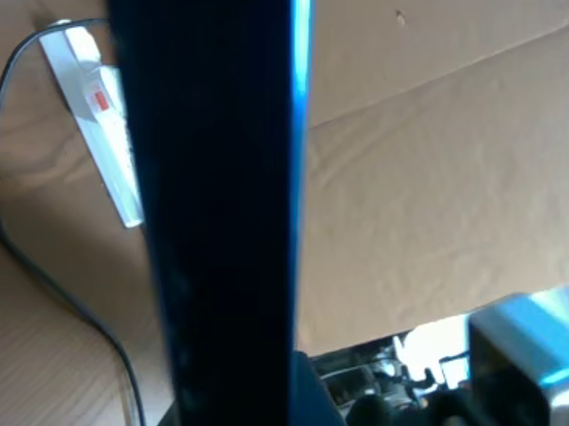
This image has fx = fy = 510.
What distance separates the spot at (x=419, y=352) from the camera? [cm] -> about 257.4 cm
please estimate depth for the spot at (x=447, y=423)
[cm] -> about 20.9 cm
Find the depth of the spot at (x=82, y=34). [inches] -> about 18.9 in
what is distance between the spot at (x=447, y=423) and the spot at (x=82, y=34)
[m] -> about 0.460 m
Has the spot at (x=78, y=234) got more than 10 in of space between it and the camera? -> yes
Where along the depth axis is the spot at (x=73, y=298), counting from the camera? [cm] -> about 38.4 cm
